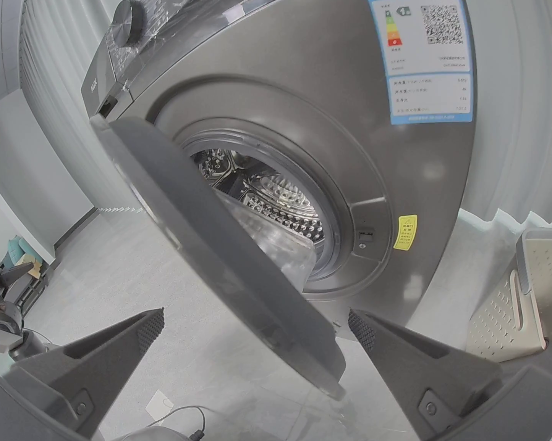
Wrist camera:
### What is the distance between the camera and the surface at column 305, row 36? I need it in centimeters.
11.4 centimeters

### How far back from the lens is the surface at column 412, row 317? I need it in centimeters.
32.4 centimeters

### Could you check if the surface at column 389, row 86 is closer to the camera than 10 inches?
yep

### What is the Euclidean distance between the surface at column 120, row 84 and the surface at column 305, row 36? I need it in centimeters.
27.3 centimeters

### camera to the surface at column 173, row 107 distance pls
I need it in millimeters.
213 millimeters

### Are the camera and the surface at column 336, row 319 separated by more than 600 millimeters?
nope

